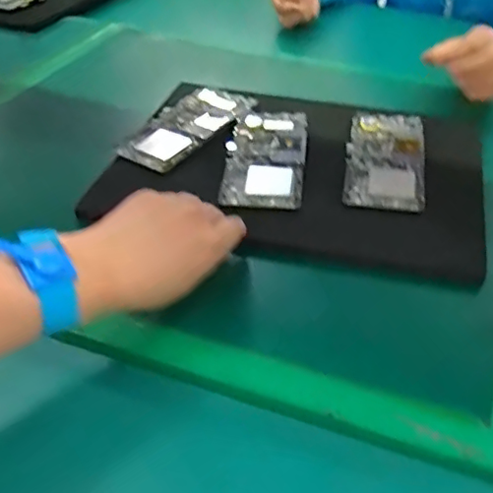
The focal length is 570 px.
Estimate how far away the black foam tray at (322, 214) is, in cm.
54.2
